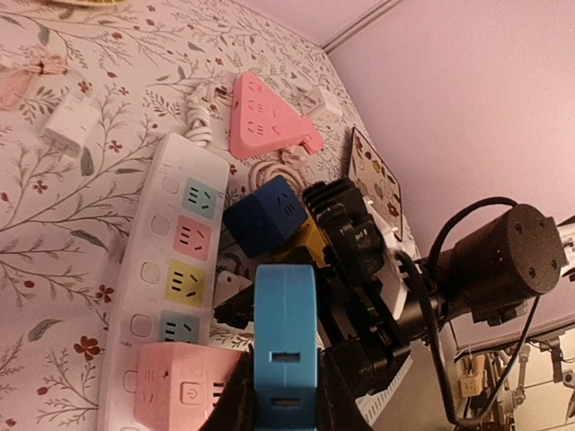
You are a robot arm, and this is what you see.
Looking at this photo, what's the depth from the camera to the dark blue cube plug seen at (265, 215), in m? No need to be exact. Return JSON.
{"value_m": 0.29}
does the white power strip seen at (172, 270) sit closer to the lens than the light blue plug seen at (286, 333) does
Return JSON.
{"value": false}
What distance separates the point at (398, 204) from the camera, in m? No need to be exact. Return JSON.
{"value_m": 0.71}
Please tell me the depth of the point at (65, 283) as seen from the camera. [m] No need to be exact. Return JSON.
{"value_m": 0.19}
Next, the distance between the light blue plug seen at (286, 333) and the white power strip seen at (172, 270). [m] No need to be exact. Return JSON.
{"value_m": 0.18}
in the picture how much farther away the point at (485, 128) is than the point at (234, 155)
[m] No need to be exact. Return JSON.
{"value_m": 0.27}
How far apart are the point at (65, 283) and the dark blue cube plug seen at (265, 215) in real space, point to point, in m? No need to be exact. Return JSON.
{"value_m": 0.19}
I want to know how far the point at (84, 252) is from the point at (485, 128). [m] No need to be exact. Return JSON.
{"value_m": 0.84}
